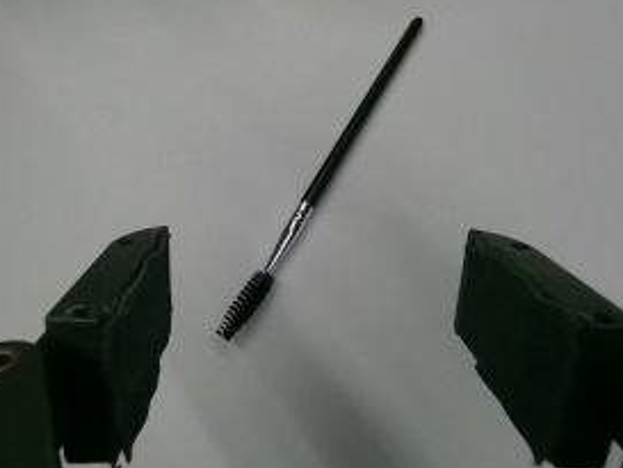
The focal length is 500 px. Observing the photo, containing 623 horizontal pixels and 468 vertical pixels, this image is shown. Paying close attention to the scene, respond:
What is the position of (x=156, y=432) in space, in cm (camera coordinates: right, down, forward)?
(-4.6, 5.9, 14.4)

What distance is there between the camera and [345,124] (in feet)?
0.662

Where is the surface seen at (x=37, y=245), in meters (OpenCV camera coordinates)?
(-0.102, 0.004, 0.176)

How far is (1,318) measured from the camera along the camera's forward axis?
0.531 ft

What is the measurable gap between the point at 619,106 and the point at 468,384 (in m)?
0.131

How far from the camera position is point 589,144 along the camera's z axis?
0.637ft

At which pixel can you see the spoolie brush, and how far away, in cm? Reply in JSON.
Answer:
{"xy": [320, 183], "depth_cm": 18.4}

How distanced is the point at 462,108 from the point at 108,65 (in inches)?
6.28

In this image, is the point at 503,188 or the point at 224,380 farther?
the point at 503,188

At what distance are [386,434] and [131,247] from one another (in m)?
0.094

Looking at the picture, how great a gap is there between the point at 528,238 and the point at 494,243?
88 mm

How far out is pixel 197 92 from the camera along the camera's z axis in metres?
0.213

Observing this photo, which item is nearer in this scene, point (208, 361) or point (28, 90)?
point (208, 361)

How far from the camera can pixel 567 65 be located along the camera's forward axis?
216 millimetres

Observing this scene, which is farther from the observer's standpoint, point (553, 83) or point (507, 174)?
point (553, 83)

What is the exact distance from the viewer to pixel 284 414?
0.480 feet

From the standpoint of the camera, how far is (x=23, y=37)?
9.28 inches

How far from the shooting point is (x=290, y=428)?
0.144m
